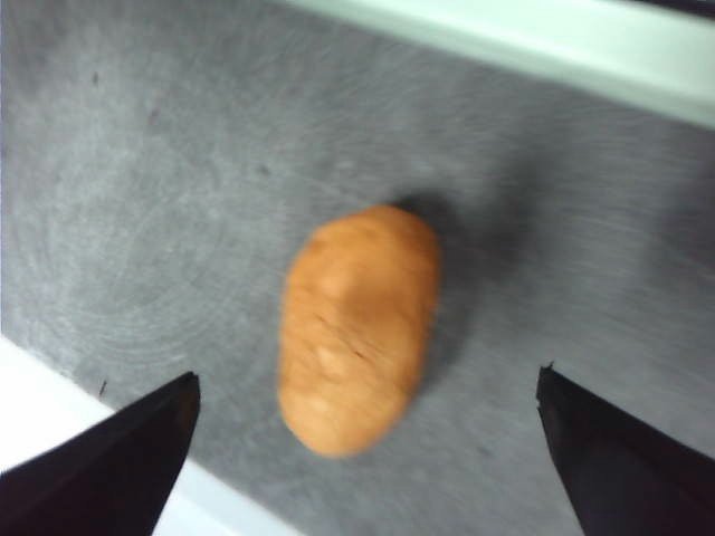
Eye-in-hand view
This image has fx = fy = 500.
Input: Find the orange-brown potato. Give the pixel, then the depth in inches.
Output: (355, 326), 6.4 inches
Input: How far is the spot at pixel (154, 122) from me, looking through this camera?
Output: around 9.5 inches
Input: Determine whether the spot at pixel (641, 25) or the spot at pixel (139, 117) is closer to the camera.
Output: the spot at pixel (641, 25)
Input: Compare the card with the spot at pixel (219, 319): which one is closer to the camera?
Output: not found
